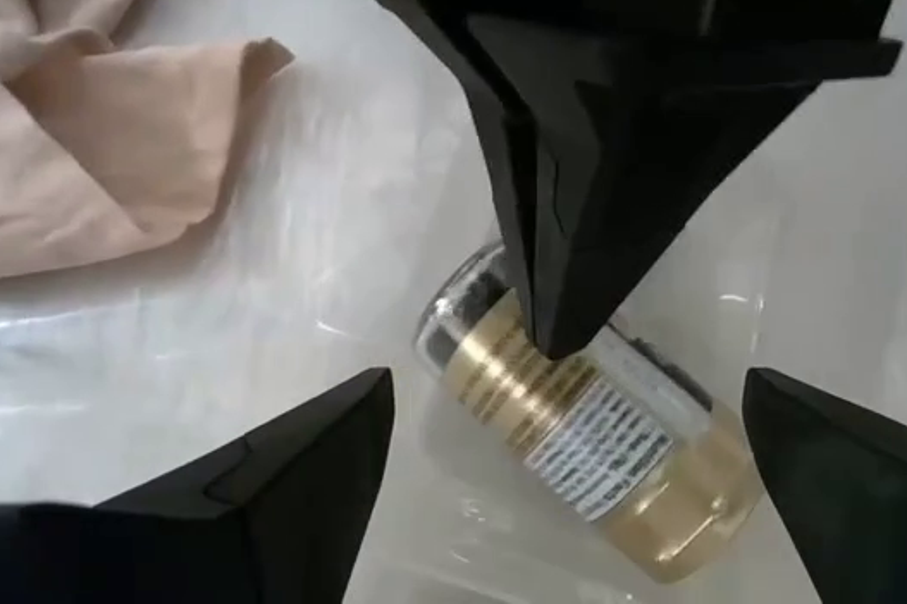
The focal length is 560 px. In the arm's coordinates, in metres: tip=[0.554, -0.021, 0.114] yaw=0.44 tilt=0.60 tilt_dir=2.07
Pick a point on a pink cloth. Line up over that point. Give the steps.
Pink cloth: pixel (104, 123)
Spot straight below the gripper: (568, 410)
Error right in the image ≈ -0.184 m
Error up in the image ≈ 0.116 m
Image right, in the arm's axes = (cos(yaw), sin(yaw)) = (cos(0.44), sin(0.44)) = (0.905, 0.426)
Image up, in the arm's axes = (-sin(yaw), cos(yaw)) = (-0.426, 0.905)
Move = error right × image right + error up × image up = -0.184 × (0.905, 0.426) + 0.116 × (-0.426, 0.905) = (-0.216, 0.027) m
Target = tip + move = (0.554, -0.021) + (-0.216, 0.027) = (0.338, 0.006) m
Distance to move = √((-0.216)² + 0.027²) = 0.218 m
Already lined up (within 0.02 m)? 0.218 ≥ 0.02, so no
